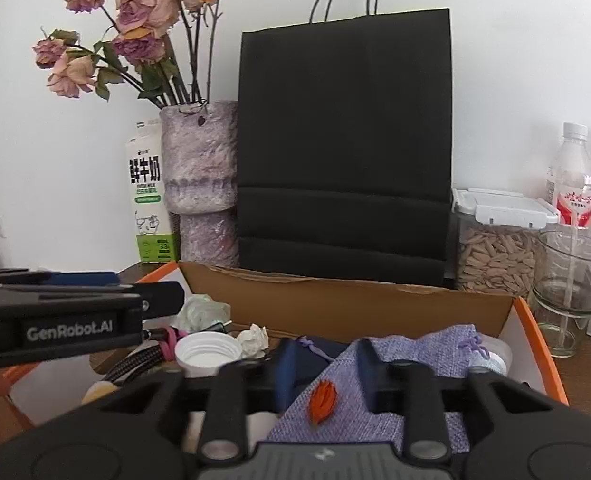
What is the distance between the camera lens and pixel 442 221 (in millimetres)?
333

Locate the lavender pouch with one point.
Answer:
(420, 352)

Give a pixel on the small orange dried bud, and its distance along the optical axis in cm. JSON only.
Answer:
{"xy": [323, 400], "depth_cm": 16.8}

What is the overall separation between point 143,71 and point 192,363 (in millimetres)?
422

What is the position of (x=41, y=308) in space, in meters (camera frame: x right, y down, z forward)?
(-0.082, 0.020, 0.090)

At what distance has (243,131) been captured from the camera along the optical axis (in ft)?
1.346

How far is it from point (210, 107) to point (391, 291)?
0.314 m

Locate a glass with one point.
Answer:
(572,286)

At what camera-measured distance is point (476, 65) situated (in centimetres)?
36.8

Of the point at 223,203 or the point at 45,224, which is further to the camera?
the point at 45,224

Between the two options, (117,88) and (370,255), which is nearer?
(370,255)

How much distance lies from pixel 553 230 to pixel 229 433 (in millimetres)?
360

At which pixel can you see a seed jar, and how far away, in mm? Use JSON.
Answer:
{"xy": [496, 247], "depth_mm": 321}

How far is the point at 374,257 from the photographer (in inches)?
14.98

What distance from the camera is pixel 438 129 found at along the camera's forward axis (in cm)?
30.9

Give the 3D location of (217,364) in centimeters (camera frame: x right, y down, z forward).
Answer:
(-4.6, 7.1, 19.1)

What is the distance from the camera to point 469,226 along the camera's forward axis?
33.1cm

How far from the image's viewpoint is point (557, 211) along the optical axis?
301 mm

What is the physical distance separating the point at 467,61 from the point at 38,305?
48.0 cm

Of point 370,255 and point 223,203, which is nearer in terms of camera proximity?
point 370,255

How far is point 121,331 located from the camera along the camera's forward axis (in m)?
0.116
